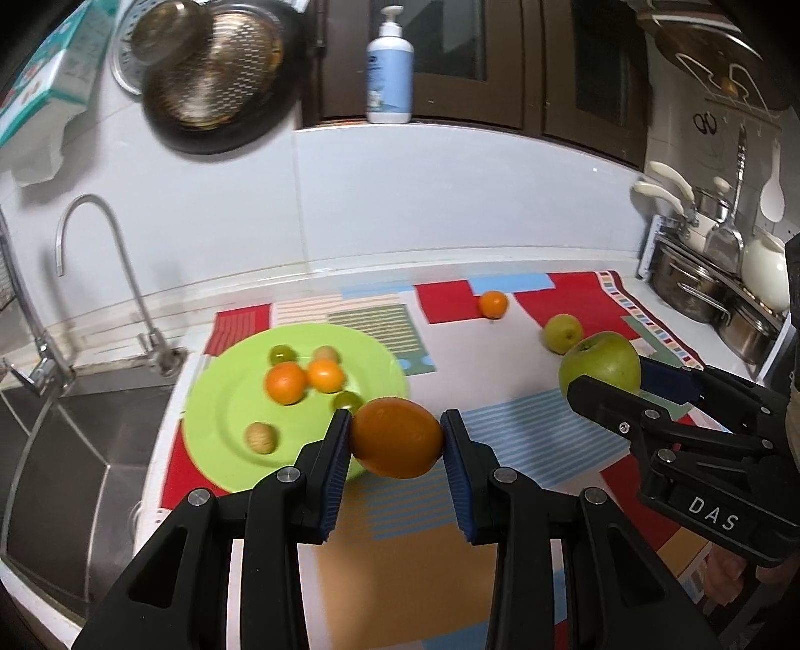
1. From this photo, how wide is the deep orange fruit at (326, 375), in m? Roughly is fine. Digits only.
0.04
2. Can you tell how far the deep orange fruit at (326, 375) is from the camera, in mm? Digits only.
280
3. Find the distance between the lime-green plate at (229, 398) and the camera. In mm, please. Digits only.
281
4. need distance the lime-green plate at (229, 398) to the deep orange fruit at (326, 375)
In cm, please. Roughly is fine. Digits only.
11
